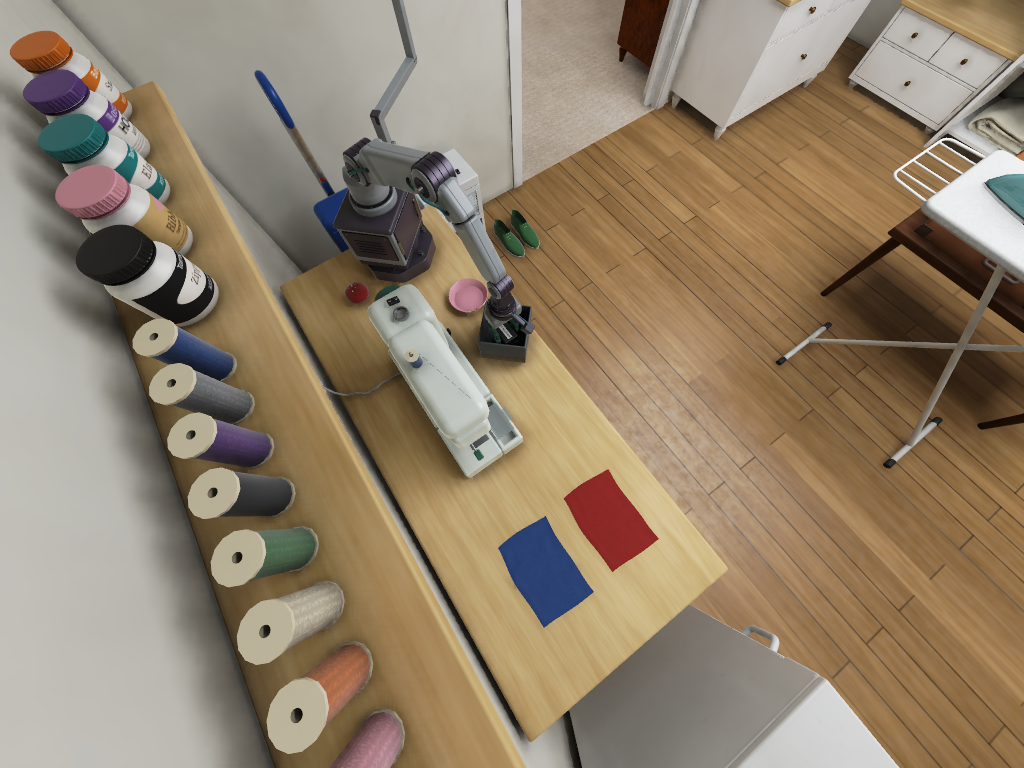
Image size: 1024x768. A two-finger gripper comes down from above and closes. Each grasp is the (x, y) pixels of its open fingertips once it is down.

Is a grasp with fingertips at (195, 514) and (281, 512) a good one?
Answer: No

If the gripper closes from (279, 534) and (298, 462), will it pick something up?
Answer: No

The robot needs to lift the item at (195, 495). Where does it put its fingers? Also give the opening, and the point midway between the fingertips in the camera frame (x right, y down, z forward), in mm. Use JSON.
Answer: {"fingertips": [[231, 531], [252, 459]], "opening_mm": 58, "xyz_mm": [-229, 94, 305]}

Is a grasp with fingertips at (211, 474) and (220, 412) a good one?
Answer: Yes

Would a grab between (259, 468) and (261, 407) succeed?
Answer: No

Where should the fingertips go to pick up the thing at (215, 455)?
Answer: [[204, 474], [235, 410]]

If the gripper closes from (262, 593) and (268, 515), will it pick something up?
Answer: Yes

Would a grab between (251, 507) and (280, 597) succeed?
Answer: No

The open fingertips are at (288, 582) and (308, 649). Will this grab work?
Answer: Yes

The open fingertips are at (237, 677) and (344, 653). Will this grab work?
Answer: No

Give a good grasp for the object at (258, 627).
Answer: [[292, 576], [292, 664]]

